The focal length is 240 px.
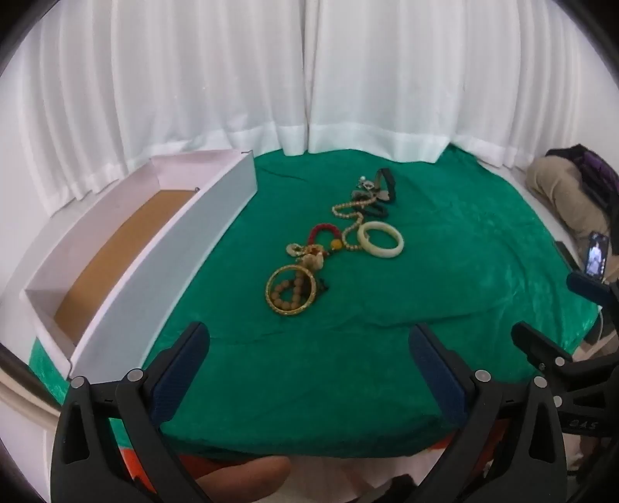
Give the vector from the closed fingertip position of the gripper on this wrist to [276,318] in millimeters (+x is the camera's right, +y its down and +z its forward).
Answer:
(-38, 40, 149)

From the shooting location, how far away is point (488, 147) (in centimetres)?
49.2

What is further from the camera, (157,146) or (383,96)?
(157,146)

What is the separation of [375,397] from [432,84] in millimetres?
691

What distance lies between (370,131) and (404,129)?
0.309 ft

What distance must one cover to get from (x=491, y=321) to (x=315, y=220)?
1.053 ft

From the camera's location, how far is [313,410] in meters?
0.200

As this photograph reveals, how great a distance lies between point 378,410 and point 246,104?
0.691 meters

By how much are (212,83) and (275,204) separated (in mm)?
418

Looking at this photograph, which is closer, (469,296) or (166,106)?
(469,296)

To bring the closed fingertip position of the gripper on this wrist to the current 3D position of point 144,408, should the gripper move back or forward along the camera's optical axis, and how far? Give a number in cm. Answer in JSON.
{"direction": "back", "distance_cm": 8.2}

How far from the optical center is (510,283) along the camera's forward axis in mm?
264

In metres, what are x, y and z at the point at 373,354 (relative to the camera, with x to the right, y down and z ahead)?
(0.072, 0.108, 0.239)

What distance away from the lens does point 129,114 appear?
0.473m

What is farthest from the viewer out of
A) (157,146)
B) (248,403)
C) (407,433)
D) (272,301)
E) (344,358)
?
(157,146)

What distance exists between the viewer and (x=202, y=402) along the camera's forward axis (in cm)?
20.1

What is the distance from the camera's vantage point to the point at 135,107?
471 mm

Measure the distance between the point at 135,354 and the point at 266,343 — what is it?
16.6 cm

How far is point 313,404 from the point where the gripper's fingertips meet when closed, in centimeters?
13.5

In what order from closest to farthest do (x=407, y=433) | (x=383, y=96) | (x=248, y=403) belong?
(x=407, y=433), (x=248, y=403), (x=383, y=96)

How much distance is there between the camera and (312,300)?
290 mm

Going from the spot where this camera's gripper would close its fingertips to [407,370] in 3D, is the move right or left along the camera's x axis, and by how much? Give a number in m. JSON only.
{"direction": "right", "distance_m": 0.106}

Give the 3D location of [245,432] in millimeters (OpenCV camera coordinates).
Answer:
(-62, 174, 182)

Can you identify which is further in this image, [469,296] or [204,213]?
[204,213]

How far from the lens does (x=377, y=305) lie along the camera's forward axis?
0.286m

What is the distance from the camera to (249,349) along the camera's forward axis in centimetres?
24.9

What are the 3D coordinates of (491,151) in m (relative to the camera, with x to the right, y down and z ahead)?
(0.531, -0.303, 0.493)
